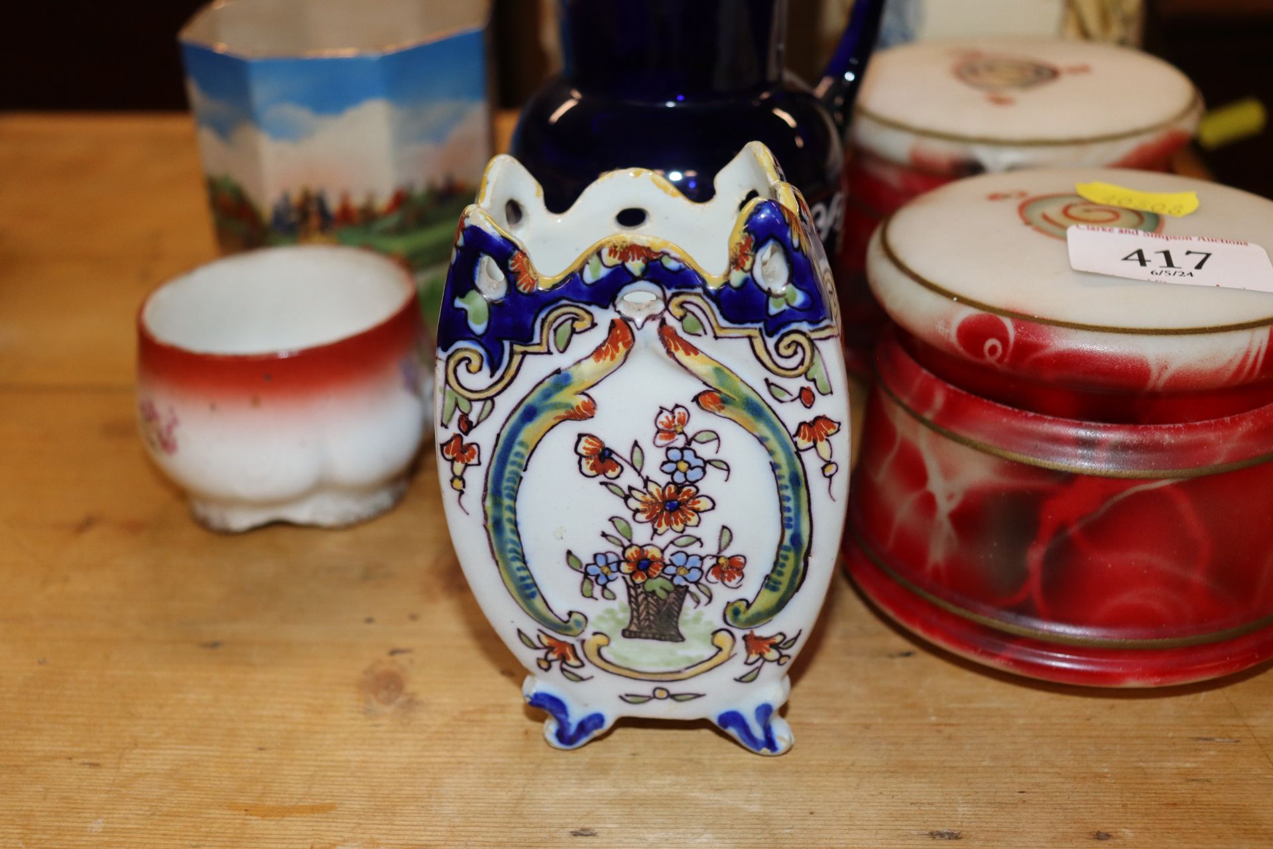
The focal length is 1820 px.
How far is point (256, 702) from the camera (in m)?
0.463
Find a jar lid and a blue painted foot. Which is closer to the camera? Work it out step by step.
Jar lid: at (1021, 105), depth ≈ 54.5 cm
Blue painted foot: at (564, 717), depth ≈ 44.3 cm
Compare the depths: 44.3 < 54.5
Closer: blue painted foot
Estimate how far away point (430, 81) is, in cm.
55.4
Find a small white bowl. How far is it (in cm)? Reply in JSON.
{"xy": [283, 386], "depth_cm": 48.7}
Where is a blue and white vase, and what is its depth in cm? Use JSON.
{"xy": [644, 443], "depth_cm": 40.5}
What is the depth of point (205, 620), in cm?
49.2
